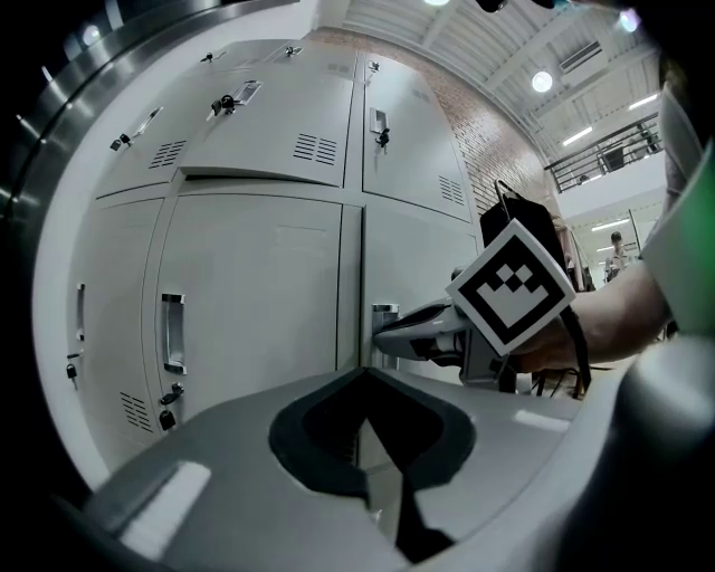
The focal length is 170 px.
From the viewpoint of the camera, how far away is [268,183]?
0.693ft

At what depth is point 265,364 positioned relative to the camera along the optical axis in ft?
0.602

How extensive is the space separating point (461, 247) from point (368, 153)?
0.258 meters

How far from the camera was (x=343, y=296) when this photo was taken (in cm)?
22.5

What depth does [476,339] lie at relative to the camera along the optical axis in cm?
12.2

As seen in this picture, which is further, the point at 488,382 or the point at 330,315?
the point at 330,315

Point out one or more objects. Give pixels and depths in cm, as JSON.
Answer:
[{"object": "handle", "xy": [383, 311], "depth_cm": 23.5}]

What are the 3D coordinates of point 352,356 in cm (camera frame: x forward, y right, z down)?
(21.9, -0.9, 9.8)

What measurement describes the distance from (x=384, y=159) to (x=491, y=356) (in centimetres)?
35.0

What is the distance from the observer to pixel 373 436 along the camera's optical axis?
0.670 feet

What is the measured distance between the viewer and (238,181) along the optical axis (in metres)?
0.197

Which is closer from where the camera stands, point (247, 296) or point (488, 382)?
point (488, 382)

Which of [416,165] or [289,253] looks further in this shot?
[416,165]

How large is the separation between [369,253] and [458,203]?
259 mm

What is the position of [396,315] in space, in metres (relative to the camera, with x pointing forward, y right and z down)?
(0.238, 0.053, 0.044)

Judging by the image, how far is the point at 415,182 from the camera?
29.1cm

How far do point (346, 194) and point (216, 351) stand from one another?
287 mm

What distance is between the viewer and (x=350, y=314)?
225 millimetres
